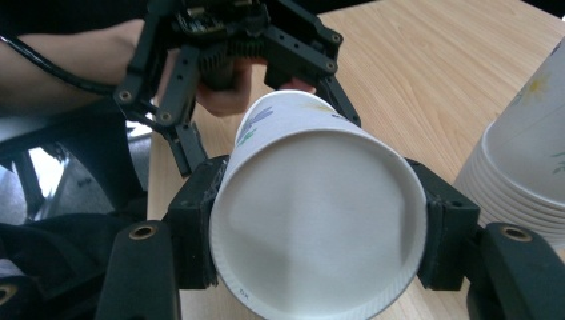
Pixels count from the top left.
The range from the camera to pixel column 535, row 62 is 36.4cm.
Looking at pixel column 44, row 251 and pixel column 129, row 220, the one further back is pixel column 129, row 220.
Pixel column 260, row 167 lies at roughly 7.2cm from the camera.
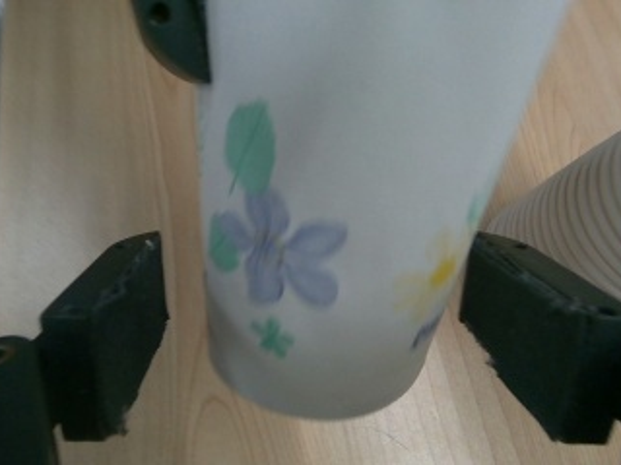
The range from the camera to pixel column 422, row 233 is 8.5cm.
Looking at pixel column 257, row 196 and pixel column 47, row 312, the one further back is pixel column 257, row 196.
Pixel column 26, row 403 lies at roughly 5.2cm from the camera.
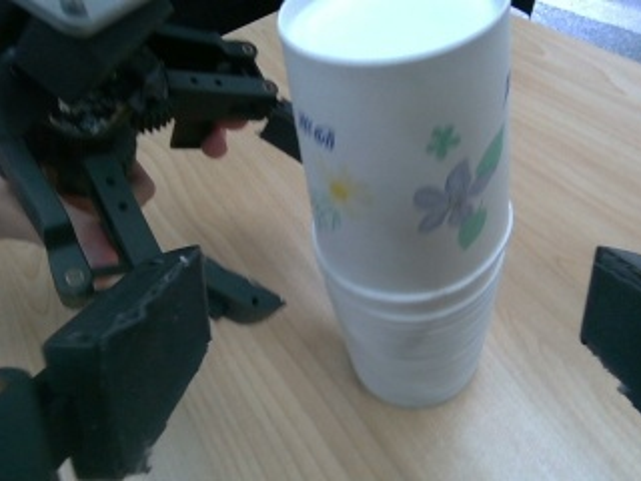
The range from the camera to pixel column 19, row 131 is 14.4cm.
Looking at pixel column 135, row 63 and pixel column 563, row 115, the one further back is pixel column 563, row 115.
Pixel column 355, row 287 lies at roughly 15.0cm from the camera.
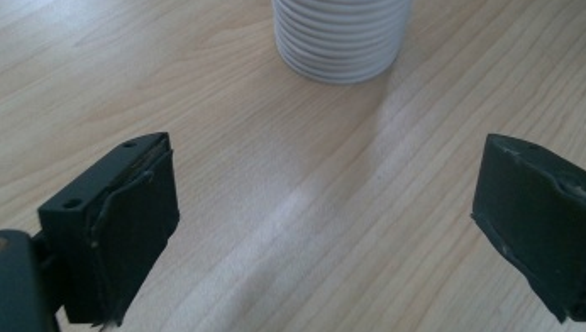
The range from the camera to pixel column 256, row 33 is 21.9cm.
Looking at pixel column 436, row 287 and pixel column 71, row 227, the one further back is pixel column 436, row 287.
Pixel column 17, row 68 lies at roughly 21.1cm from the camera.
